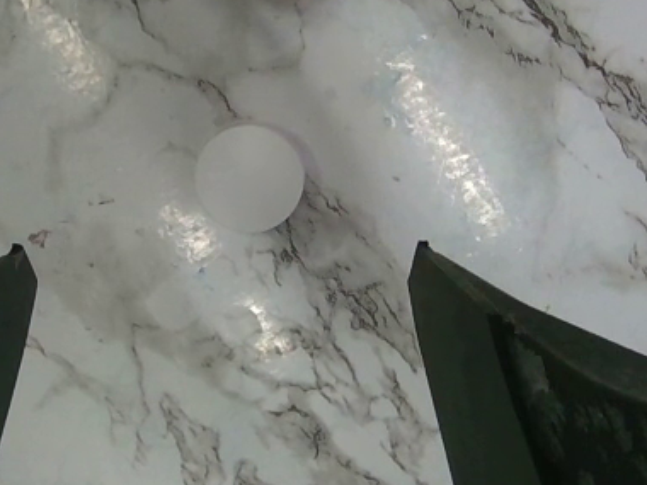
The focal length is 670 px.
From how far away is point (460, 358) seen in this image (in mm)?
122

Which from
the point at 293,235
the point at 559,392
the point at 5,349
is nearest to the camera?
the point at 559,392

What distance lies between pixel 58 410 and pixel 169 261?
0.267 feet

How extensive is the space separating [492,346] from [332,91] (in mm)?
148

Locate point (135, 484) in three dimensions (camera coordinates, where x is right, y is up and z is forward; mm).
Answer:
(-79, -100, 279)

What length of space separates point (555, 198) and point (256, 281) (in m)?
0.112

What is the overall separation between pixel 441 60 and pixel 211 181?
0.297 ft

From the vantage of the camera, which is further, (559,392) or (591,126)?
(591,126)

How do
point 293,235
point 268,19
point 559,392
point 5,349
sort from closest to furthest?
1. point 559,392
2. point 5,349
3. point 268,19
4. point 293,235

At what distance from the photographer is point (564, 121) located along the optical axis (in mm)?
240

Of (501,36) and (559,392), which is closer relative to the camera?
(559,392)

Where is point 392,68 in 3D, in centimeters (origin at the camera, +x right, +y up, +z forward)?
(2.4, 6.1, 23.4)

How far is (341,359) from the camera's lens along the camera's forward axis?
0.264 m

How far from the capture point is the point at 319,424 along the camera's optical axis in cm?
27.2

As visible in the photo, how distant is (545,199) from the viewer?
24.8cm

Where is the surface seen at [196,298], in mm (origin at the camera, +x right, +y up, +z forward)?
(-49, -21, 257)

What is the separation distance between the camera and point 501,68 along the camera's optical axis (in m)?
0.234

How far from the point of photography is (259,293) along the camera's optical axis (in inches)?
10.09

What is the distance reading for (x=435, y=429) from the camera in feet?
0.896

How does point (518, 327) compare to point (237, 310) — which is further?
point (237, 310)

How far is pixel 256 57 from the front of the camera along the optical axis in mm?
231

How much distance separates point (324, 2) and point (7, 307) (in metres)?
0.151

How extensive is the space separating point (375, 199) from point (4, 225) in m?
0.142
